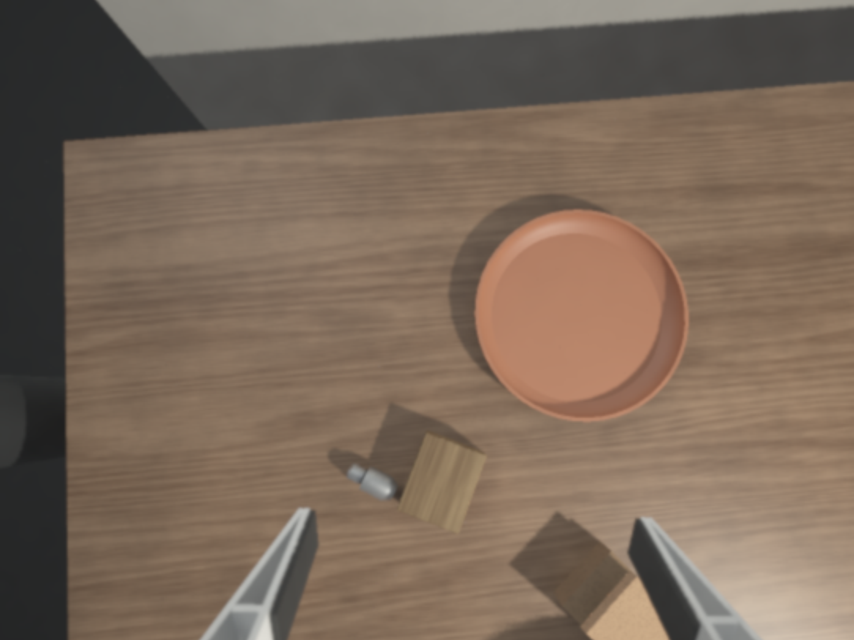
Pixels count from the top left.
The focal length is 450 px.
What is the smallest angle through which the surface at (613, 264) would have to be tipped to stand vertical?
90 degrees

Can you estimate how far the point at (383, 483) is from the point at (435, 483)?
41 mm

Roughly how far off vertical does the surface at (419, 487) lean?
90 degrees

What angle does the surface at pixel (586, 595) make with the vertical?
89 degrees

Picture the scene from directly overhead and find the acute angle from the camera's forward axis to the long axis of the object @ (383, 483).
59 degrees

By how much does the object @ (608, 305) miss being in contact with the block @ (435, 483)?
51 mm

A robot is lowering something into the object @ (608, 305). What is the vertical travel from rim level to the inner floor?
14 mm

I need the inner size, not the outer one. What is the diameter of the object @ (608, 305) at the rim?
170 mm

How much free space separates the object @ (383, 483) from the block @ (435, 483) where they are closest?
6 mm

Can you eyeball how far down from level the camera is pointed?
80 degrees

